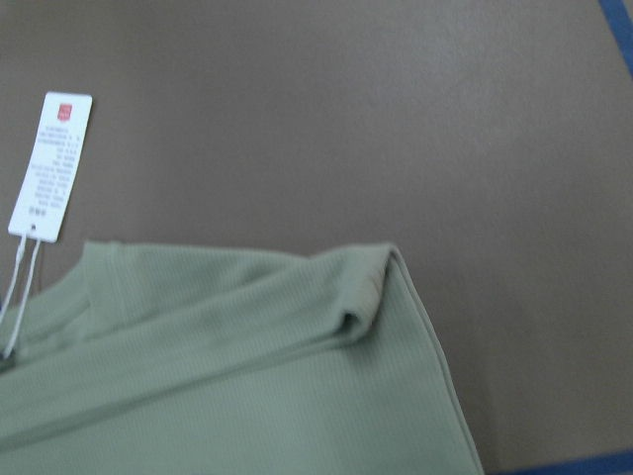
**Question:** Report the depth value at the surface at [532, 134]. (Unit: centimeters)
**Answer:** 23.3 cm

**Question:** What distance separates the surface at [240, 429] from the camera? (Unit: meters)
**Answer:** 0.245 m

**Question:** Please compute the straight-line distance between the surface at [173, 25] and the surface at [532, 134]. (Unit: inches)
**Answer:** 9.1 in

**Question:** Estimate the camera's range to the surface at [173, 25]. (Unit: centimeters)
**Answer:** 29.9 cm

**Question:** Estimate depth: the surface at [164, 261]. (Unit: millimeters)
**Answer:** 273 mm

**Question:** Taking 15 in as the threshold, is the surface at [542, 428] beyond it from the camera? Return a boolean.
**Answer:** false

